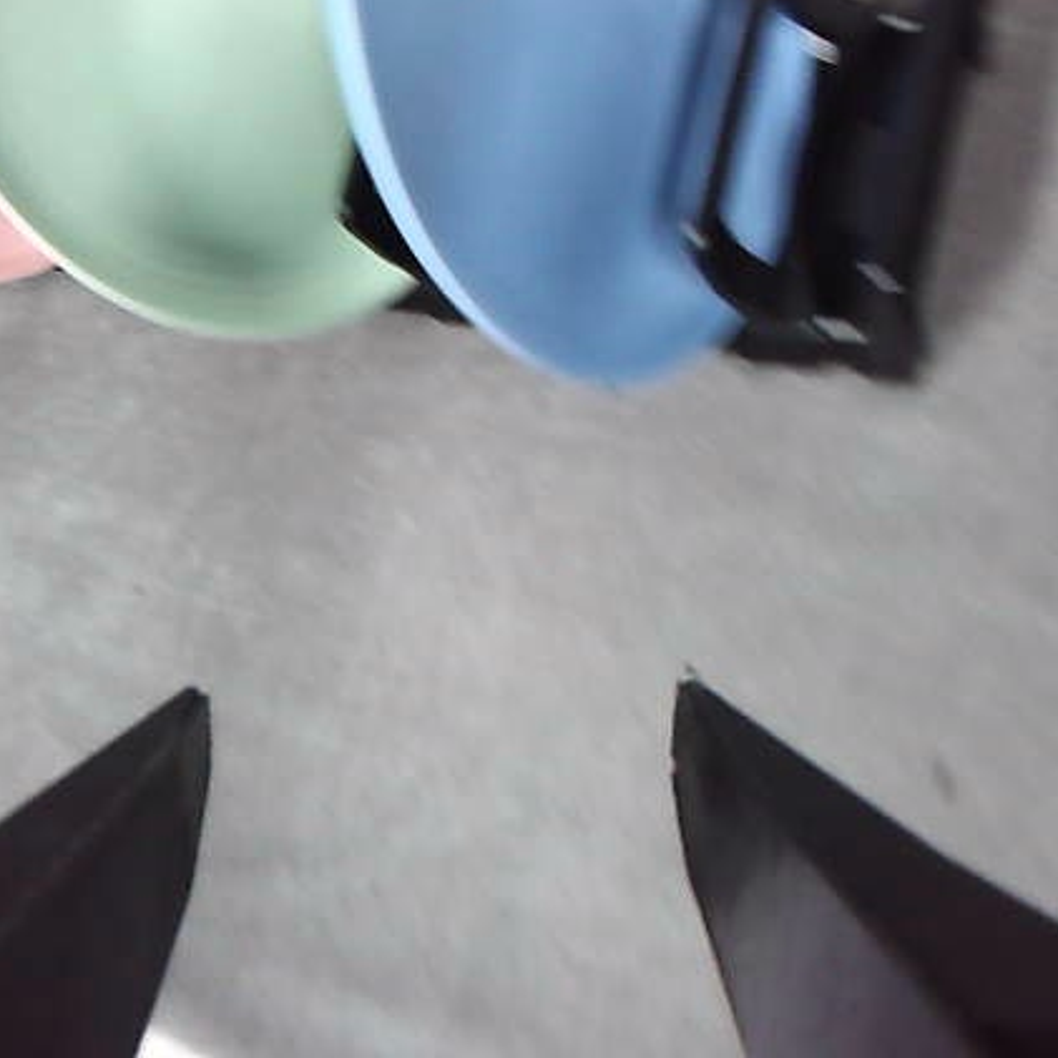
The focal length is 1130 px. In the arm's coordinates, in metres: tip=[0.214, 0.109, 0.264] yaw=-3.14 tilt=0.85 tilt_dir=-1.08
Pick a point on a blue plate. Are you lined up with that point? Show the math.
Blue plate: at (554, 89)
Where the gripper would land, going straight down: (829, 823)
Error right in the image ≈ -0.038 m
Error up in the image ≈ 0.193 m
Image right, in the arm's axes = (cos(yaw), sin(yaw)) = (cos(-3.14), sin(-3.14)) = (-1.000, -0.002)
Image up, in the arm's axes = (-sin(yaw), cos(yaw)) = (0.002, -1.000)
Move = error right · image right + error up · image up = -0.038 · (-1.000, -0.002) + 0.193 · (0.002, -1.000) = (0.038, -0.193) m
Target = tip + move = (0.214, 0.109) + (0.038, -0.193) = (0.252, -0.084) m
Length of the move = √(0.038² + (-0.193)²) = 0.197 m
Lined up (within 0.02 m)? 0.197 ≥ 0.02, so no
